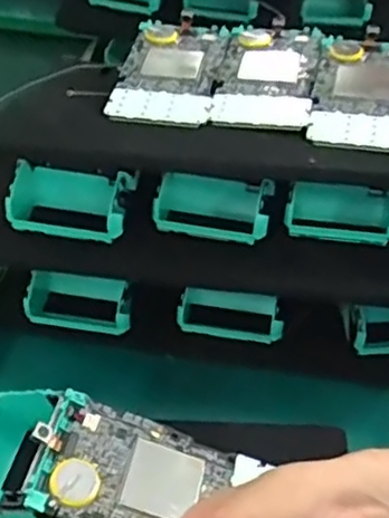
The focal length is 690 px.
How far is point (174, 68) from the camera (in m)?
0.471
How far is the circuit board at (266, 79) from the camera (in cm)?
47.5
